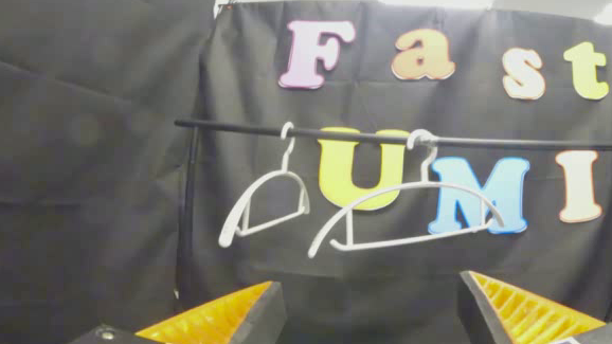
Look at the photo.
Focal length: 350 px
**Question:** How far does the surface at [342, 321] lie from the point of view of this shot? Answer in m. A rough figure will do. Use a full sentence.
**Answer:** The surface at [342, 321] is at a depth of 1.17 metres.

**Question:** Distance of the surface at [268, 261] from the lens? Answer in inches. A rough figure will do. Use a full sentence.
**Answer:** Measured from the camera, the surface at [268, 261] is 49 inches away.

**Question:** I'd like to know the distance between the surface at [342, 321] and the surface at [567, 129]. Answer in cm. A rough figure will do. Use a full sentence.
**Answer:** A straight line from the surface at [342, 321] to the surface at [567, 129] would be 120 centimetres long.

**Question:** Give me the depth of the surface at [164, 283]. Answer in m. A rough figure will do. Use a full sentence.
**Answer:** From the lens, the surface at [164, 283] is about 1.21 metres away.

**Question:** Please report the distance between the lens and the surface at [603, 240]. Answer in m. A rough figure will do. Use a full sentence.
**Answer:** The surface at [603, 240] is at a depth of 0.92 metres.

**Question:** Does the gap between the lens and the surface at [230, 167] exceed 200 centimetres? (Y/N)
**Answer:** N

